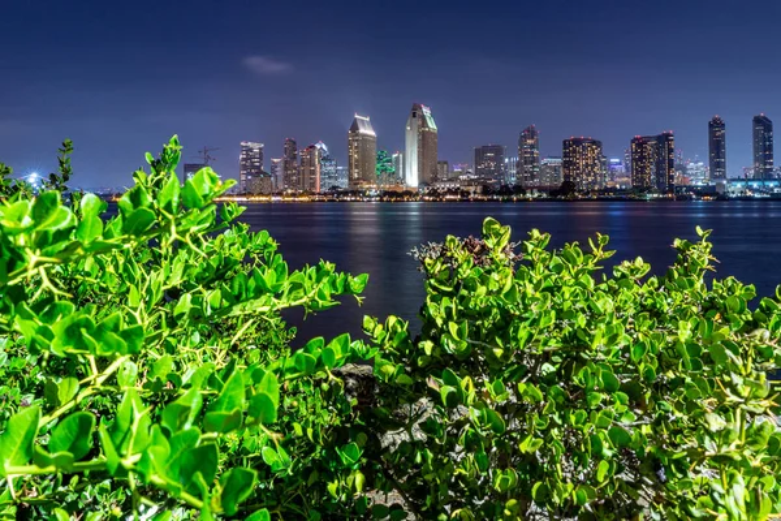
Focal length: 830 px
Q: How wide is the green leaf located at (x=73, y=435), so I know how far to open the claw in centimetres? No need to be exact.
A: About 3 centimetres.
